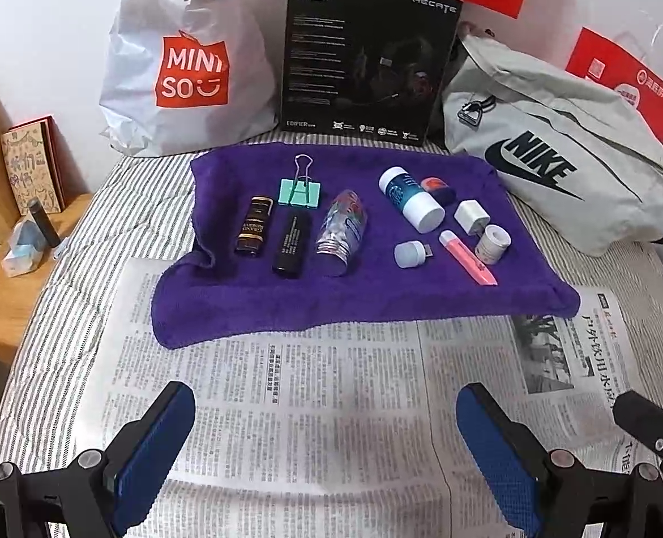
### Depth estimate for the black headset box at x=364, y=61, please.
About 15.2 inches from the camera.

### What's the difference between how far the grey Nike pouch at x=569, y=163 is and how far the newspaper at x=332, y=463 is from the camera?
Approximately 5.4 inches.

### how far between the black headset box at x=364, y=61 and the teal binder clip at x=299, y=191
approx 7.9 inches

### What depth would a depth sensor at the camera report for the purple towel at x=359, y=287?
That's 10.3 inches.

### Give me the range from the camera to the white-capped bottle at x=411, y=198.
Maybe 13.5 inches.

### checking depth order, the point at x=351, y=6 or the point at x=438, y=367 nearer the camera?
The point at x=438, y=367 is closer.

### The black tube at x=292, y=244 closer than 20 inches to the lens?
yes

